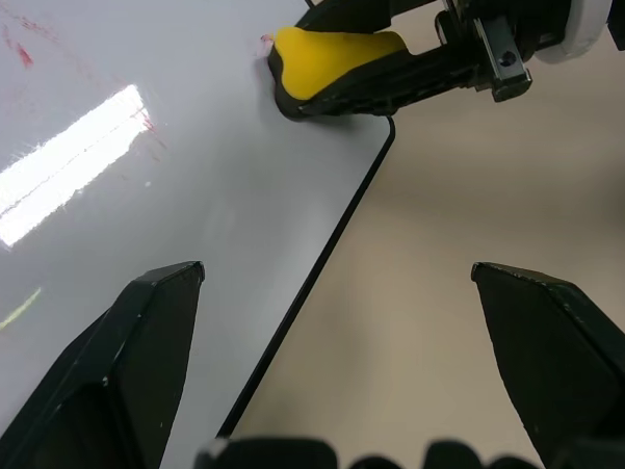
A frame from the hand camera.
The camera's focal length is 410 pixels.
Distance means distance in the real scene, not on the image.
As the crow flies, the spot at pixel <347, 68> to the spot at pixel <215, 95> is 5.8 cm.
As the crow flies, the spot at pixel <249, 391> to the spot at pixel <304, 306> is 4.5 cm.
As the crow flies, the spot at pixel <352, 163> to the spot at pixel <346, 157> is 0.5 cm.
